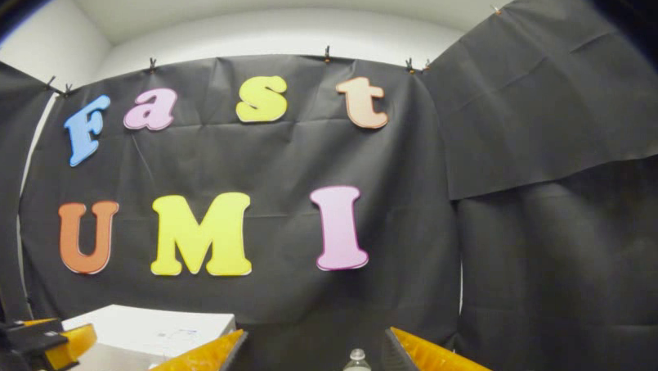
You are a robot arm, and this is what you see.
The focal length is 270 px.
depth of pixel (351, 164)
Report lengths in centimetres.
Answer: 91.1 centimetres
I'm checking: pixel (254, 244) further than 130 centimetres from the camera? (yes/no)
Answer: no
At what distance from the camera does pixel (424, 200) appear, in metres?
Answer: 0.915 metres
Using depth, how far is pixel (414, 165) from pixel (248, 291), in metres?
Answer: 0.761 metres
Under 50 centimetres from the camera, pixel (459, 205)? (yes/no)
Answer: no
